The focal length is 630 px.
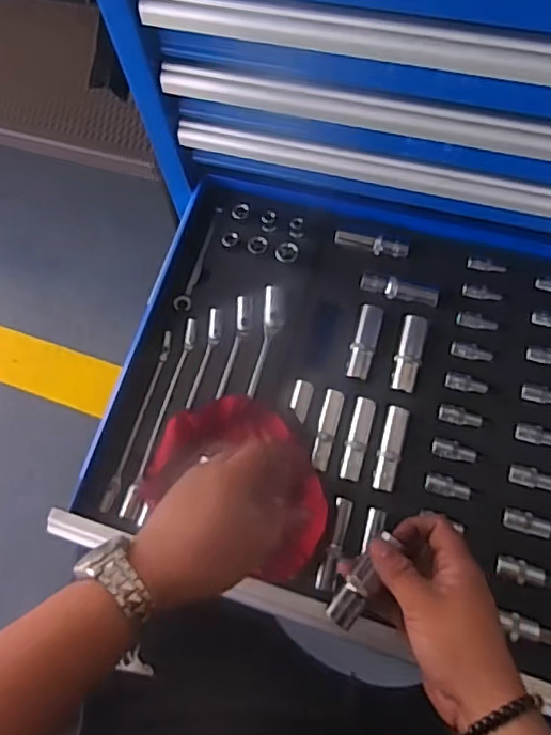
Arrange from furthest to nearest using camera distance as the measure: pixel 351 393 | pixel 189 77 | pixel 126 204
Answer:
pixel 126 204 → pixel 351 393 → pixel 189 77

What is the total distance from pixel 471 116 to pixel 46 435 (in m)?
0.988

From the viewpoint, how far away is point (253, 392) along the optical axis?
628mm

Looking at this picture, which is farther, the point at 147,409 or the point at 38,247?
the point at 38,247

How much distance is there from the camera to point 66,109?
1146mm

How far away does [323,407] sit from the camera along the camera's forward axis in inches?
24.49

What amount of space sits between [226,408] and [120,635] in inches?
9.37

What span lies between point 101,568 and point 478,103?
55.3cm

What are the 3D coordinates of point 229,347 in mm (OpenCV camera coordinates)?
(-48, -23, 648)

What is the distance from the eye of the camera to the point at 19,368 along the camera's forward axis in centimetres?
128.7

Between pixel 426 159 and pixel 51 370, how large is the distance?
889 mm

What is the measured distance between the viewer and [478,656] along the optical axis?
0.449m

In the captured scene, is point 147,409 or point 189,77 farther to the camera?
point 147,409

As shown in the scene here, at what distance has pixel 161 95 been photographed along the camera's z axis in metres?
0.557

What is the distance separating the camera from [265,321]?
2.138 feet

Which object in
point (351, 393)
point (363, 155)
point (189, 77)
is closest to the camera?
point (189, 77)

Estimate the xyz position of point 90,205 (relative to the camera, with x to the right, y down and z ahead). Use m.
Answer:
(-0.396, -0.347, 1.290)

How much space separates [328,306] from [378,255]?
0.078 meters

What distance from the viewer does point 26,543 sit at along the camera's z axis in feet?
4.033

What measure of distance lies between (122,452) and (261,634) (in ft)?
0.744

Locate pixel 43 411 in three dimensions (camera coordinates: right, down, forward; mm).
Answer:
(-469, 85, 1267)

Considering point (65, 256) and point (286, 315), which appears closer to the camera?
point (286, 315)

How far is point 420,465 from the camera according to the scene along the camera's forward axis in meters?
0.601
